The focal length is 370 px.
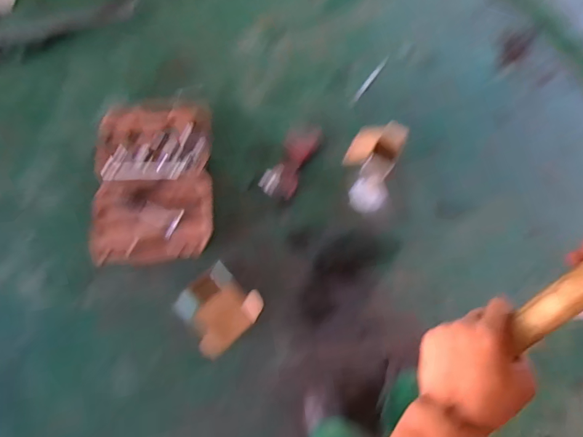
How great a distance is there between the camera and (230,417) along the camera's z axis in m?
1.187

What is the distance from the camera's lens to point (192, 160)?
136.3 cm

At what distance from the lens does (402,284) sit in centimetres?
132.5

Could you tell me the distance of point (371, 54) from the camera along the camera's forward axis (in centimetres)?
150.9

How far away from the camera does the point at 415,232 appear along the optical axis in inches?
53.52

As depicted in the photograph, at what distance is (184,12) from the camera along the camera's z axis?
1.812 meters

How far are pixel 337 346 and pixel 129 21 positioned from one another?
1.695 m

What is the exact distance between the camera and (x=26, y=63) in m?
1.593

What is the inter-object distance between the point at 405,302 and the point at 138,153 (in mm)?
1112

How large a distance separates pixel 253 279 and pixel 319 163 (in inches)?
19.25

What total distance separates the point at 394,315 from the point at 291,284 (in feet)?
1.259

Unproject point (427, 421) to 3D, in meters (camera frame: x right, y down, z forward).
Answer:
(0.117, 0.174, 0.311)

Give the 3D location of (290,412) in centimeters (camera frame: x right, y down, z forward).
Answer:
(-0.3, 63.9, 121.4)

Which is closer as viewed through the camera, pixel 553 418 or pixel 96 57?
pixel 553 418

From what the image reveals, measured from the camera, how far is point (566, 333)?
1.232 meters

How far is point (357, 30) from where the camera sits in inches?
62.70

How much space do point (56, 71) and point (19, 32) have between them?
0.190m

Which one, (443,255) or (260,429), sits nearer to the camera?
(260,429)

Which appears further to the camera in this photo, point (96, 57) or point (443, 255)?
point (96, 57)

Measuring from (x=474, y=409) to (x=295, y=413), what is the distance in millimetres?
1028

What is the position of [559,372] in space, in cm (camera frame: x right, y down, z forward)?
(89.0, 51.2, 118.9)
